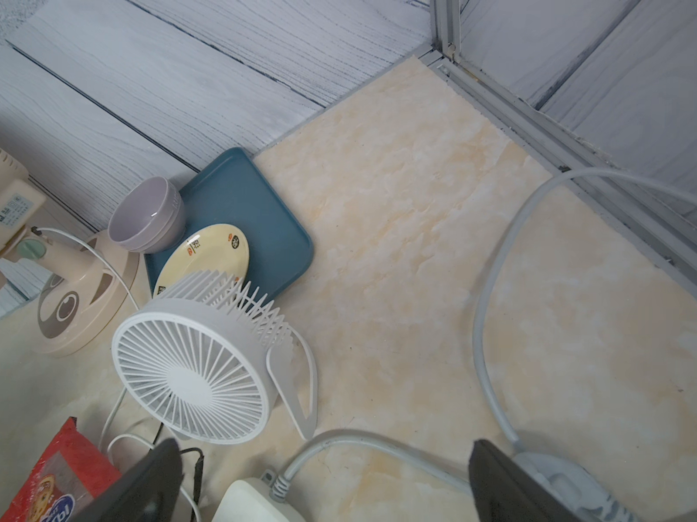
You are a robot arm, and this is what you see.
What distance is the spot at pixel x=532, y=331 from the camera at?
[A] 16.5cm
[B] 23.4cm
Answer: B
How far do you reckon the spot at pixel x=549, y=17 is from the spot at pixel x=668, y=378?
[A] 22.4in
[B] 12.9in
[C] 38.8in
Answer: B
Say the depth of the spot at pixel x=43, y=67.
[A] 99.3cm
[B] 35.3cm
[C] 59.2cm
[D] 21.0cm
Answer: B
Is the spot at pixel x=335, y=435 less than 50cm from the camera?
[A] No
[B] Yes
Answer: B
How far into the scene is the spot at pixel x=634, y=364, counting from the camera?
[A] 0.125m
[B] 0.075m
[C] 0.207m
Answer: C
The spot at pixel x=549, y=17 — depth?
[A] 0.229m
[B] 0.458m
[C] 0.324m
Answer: C
